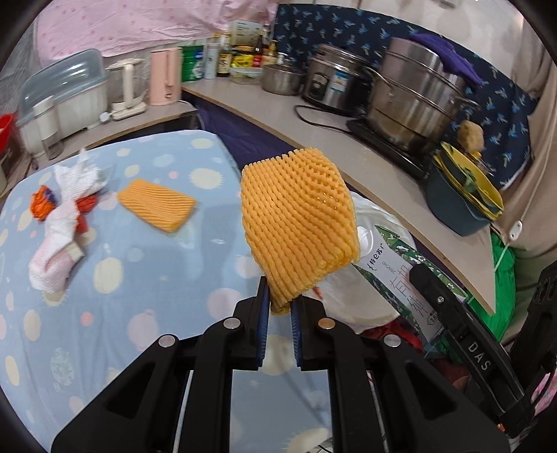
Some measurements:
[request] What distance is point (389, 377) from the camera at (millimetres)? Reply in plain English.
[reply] Somewhere near 50 mm.
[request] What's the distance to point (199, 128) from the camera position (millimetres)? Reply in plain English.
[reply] Depth: 735 mm.
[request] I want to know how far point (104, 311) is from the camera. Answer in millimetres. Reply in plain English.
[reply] Roughly 184 mm from the viewpoint.
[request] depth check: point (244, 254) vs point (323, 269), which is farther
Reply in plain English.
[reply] I think point (244, 254).
